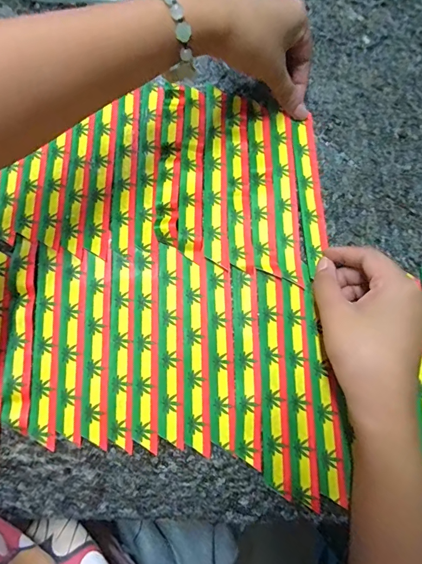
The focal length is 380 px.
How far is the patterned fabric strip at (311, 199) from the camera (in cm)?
32.9
